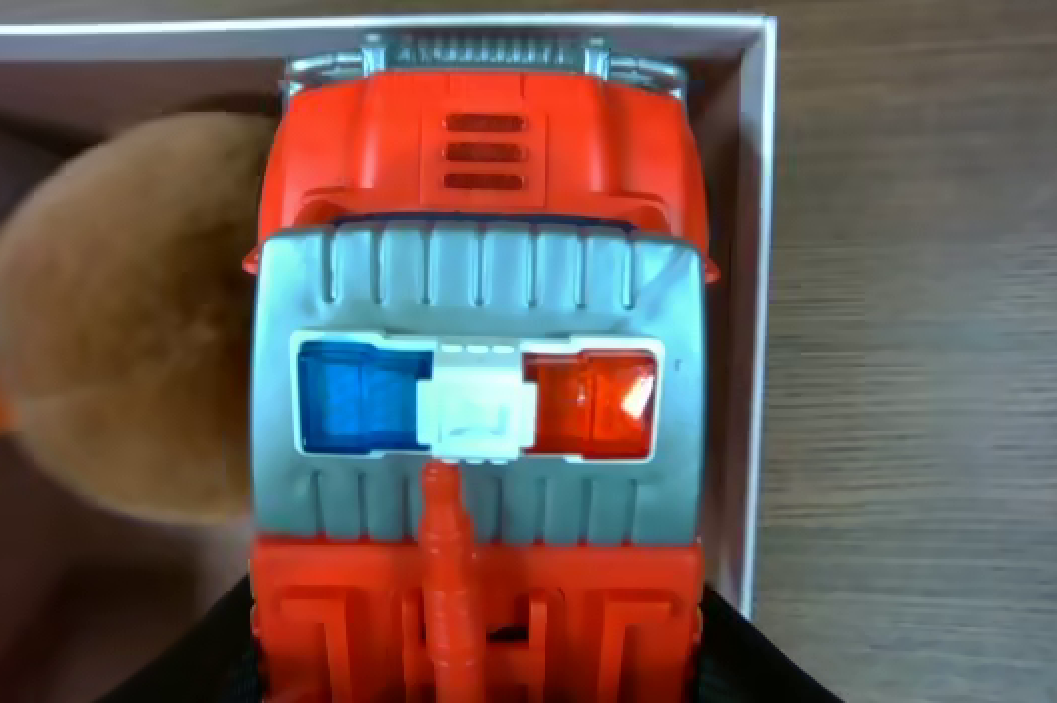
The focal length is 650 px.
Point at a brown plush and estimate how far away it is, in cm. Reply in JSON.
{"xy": [114, 286], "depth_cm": 11.9}
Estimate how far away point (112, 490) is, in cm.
12.6
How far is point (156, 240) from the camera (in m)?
0.121
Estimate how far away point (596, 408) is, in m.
0.062
